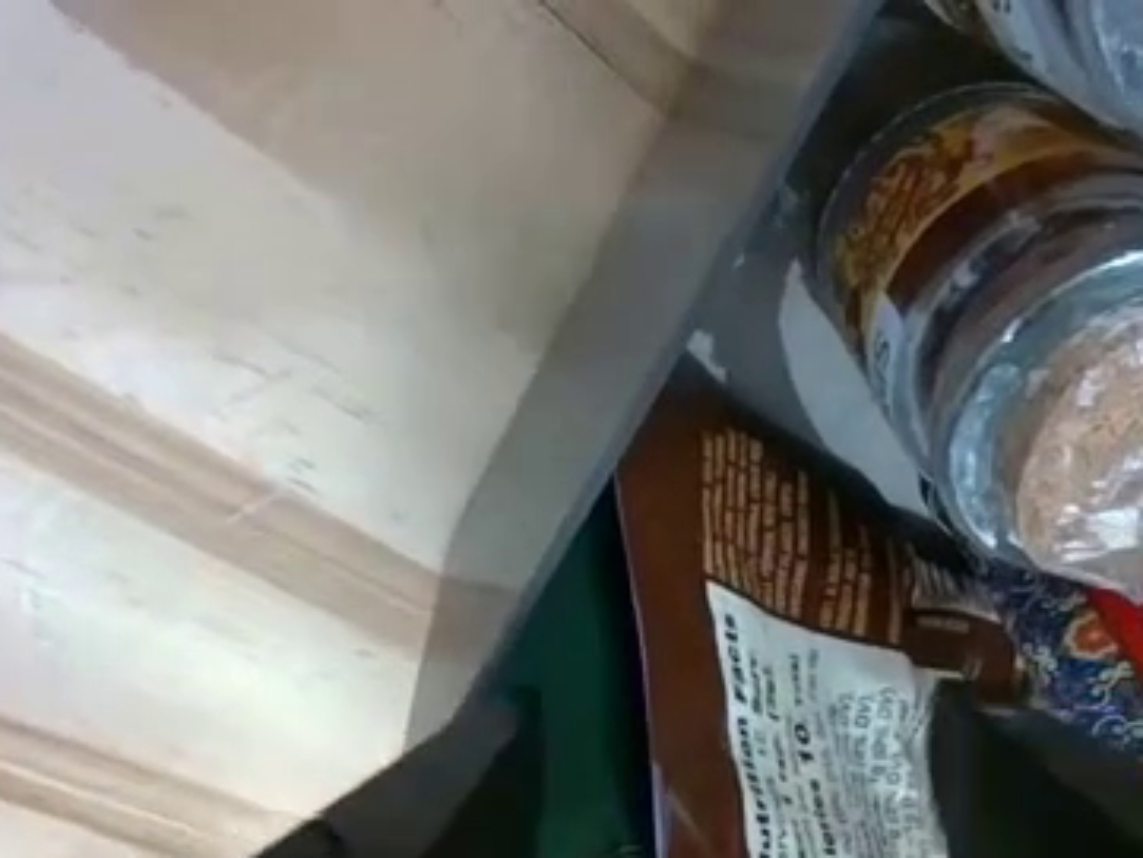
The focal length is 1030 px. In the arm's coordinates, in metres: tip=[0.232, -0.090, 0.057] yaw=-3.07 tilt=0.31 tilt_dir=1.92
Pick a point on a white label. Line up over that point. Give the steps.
White label: pixel (827, 694)
Going straight down, the gripper lands at: (724, 573)
Error right in the picture ≈ 0.015 m
Error up in the picture ≈ -0.020 m
Picture right, in the arm's axes = (cos(yaw), sin(yaw)) = (cos(-3.07), sin(-3.07)) = (-0.997, -0.072)
Picture up, in the arm's axes = (-sin(yaw), cos(yaw)) = (0.072, -0.997)
Move = error right × picture right + error up × picture up = 0.015 × (-0.997, -0.072) + (-0.020) × (0.072, -0.997) = (-0.016, 0.019) m
Target = tip + move = (0.232, -0.090) + (-0.016, 0.019) = (0.216, -0.071) m
Distance to move = √((-0.016)² + 0.019²) = 0.025 m
Lined up already (within 0.02 m)? 0.025 ≥ 0.02, so no
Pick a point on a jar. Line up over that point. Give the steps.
Jar: pixel (1081, 334)
Going straight down, the gripper lands at: (724, 573)
Error right in the picture ≈ 0.028 m
Error up in the picture ≈ 0.042 m
Picture right, in the arm's axes = (cos(yaw), sin(yaw)) = (cos(-3.07), sin(-3.07)) = (-0.997, -0.072)
Picture up, in the arm's axes = (-sin(yaw), cos(yaw)) = (0.072, -0.997)
Move = error right × picture right + error up × picture up = 0.028 × (-0.997, -0.072) + 0.042 × (0.072, -0.997) = (-0.025, -0.044) m
Target = tip + move = (0.232, -0.090) + (-0.025, -0.044) = (0.207, -0.134) m
Distance to move = √((-0.025)² + (-0.044)²) = 0.051 m
Lined up already (within 0.02 m)? 0.051 ≥ 0.02, so no
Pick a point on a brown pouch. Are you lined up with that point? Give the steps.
Brown pouch: pixel (812, 622)
Going straight down, the gripper lands at: (724, 573)
Error right in the picture ≈ 0.014 m
Error up in the picture ≈ -0.014 m
Picture right, in the arm's axes = (cos(yaw), sin(yaw)) = (cos(-3.07), sin(-3.07)) = (-0.997, -0.072)
Picture up, in the arm's axes = (-sin(yaw), cos(yaw)) = (0.072, -0.997)
Move = error right × picture right + error up × picture up = 0.014 × (-0.997, -0.072) + (-0.014) × (0.072, -0.997) = (-0.015, 0.013) m
Target = tip + move = (0.232, -0.090) + (-0.015, 0.013) = (0.217, -0.077) m
Distance to move = √((-0.015)² + 0.013²) = 0.01985 m
Lined up (within 0.02 m)? 0.01985 < 0.02, so yes
